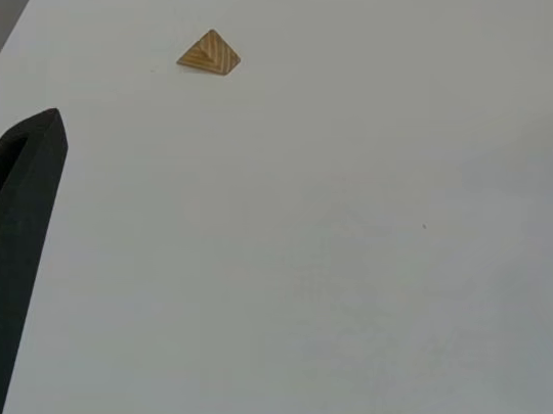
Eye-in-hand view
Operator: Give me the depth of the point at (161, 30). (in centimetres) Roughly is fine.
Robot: 57 cm
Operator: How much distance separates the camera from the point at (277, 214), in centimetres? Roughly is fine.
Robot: 40 cm
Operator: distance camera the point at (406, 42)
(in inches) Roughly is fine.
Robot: 21 in
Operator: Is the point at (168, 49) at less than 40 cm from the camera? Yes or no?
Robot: No
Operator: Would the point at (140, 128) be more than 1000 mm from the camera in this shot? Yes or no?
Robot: No
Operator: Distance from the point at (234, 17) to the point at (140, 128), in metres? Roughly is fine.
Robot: 0.16 m
